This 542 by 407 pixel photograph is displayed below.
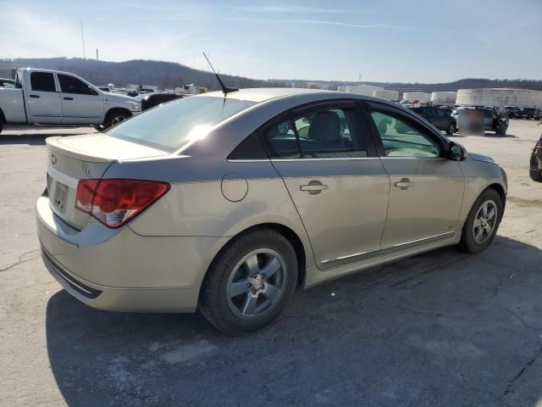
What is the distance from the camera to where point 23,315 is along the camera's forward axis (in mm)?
3148

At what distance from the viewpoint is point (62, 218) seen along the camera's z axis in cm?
283

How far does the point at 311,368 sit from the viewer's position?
269 centimetres

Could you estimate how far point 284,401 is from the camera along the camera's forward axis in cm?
239

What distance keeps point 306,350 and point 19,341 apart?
1846mm

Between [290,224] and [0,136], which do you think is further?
[0,136]

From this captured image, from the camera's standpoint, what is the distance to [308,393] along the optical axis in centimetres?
246

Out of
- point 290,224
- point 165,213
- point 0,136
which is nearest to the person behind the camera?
point 165,213

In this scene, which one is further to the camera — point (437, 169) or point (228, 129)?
point (437, 169)

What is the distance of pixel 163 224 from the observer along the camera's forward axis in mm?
2508

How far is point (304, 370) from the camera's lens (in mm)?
2658

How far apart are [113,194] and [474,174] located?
3.51 m

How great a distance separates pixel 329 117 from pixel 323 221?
833 mm

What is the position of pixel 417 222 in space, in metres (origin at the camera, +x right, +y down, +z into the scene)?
(1.29, 0.17, 3.88)

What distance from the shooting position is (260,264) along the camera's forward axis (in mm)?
3002

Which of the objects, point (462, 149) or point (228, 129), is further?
point (462, 149)

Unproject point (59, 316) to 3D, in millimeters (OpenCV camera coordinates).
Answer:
(-1515, 811, 3158)

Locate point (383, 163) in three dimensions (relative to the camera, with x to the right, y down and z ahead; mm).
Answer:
(899, -322, 3527)

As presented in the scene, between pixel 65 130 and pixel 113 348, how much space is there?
1672cm

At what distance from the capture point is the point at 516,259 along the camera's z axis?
15.5 ft

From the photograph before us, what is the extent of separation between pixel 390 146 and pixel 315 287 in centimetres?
137

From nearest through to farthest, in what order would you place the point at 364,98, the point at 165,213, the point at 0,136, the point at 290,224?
the point at 165,213
the point at 290,224
the point at 364,98
the point at 0,136

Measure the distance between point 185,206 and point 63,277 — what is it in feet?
3.17
